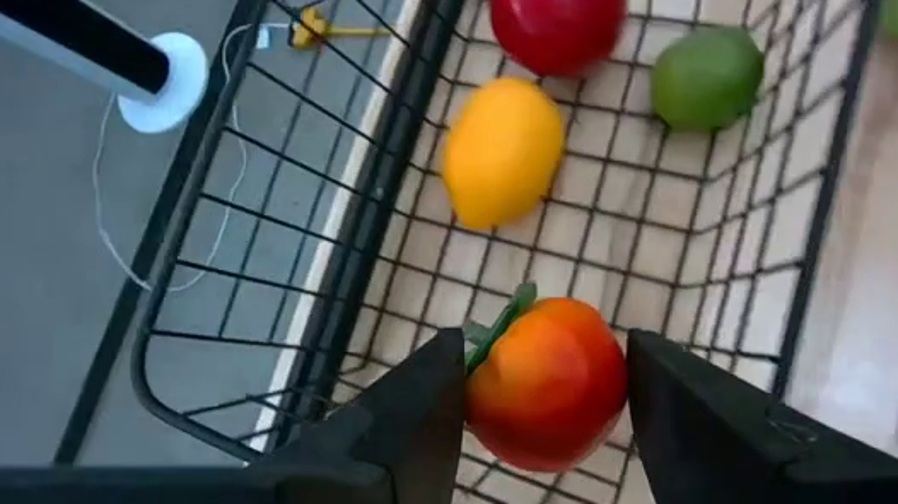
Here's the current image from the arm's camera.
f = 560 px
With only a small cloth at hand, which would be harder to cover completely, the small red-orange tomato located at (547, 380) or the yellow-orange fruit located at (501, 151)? the yellow-orange fruit
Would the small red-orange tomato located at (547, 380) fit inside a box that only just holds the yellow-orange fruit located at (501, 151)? yes
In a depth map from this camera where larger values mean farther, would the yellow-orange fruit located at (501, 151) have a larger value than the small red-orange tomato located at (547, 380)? yes
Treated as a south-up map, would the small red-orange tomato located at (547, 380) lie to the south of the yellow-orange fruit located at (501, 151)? no
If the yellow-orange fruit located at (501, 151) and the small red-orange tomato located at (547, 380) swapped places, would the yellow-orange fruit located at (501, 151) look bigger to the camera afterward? yes
